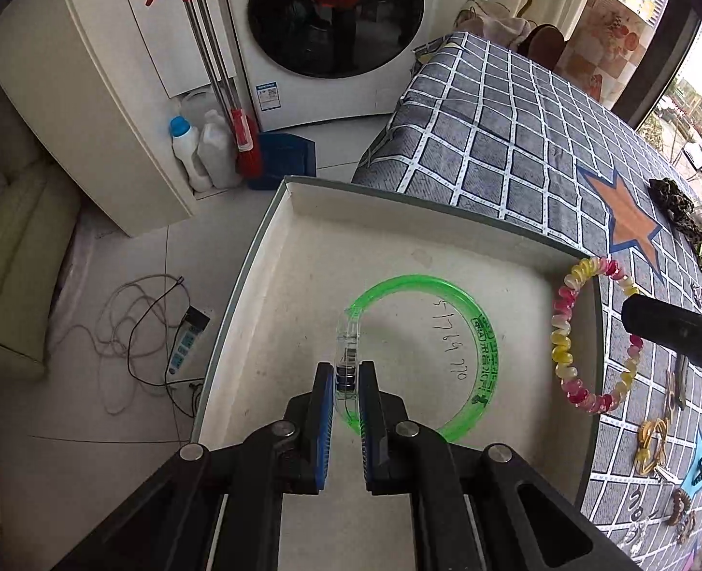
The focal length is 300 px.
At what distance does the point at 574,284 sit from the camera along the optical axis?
105 millimetres

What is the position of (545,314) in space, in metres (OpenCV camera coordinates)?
(0.131, 0.019, 0.170)

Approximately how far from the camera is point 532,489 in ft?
0.160

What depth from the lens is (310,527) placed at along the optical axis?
12.3 centimetres

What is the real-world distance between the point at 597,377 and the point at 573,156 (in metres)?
0.246

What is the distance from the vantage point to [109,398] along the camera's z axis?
2.111ft

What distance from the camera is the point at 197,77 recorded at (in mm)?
676

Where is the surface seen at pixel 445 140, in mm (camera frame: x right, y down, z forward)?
(82, -125, 226)

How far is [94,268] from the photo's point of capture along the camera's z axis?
31.47 inches

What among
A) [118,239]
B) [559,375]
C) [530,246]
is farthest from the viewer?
[118,239]

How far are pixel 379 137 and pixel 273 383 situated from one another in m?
0.224

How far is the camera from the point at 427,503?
49 millimetres

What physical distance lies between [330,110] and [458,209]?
0.985m

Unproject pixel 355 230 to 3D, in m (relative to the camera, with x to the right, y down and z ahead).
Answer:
(0.003, -0.035, 0.190)

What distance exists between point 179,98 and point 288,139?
1.403 ft

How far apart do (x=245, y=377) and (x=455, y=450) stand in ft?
0.406

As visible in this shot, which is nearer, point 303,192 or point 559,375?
point 559,375

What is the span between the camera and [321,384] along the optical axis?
103mm

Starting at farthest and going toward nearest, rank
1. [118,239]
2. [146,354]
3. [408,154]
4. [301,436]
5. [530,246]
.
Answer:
[118,239], [146,354], [408,154], [530,246], [301,436]

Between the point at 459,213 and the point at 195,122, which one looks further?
the point at 195,122

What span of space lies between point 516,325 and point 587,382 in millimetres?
63

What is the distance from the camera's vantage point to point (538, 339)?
163mm

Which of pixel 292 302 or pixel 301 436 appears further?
pixel 292 302
